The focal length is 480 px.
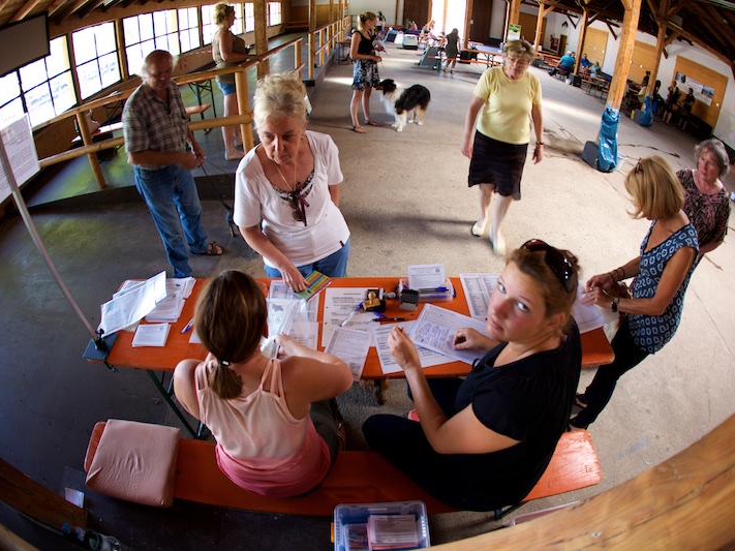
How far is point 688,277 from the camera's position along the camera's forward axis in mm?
2266

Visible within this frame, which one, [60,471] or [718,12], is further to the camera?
[718,12]

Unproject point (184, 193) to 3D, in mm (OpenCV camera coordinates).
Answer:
(-1352, -604, 3579)

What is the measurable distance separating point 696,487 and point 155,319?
2214mm

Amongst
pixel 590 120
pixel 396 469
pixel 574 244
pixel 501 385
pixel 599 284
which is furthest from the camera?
pixel 590 120

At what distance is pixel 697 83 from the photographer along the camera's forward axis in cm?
1301

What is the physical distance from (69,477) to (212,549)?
80cm

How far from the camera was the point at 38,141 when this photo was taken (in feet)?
25.0

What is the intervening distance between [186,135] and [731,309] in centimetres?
433

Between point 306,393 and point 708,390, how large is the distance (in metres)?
2.76

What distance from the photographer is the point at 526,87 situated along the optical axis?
3.54 meters

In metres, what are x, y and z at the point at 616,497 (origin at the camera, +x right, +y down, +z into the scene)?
(0.26, 0.23, 0.50)

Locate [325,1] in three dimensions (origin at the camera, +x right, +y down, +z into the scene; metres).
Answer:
(-1.96, -12.73, 22.46)

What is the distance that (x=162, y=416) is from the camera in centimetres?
282

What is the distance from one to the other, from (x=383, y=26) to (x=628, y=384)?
22.0 m

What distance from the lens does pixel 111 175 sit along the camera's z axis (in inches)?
222

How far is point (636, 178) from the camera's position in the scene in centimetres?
217

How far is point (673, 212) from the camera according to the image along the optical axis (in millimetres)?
2111

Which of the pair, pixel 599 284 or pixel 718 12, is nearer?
pixel 599 284

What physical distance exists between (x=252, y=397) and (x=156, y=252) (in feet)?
10.9

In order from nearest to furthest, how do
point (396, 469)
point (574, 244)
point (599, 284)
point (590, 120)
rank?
1. point (396, 469)
2. point (599, 284)
3. point (574, 244)
4. point (590, 120)

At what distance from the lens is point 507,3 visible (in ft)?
72.6

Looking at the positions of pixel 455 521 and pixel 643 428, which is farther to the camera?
pixel 643 428
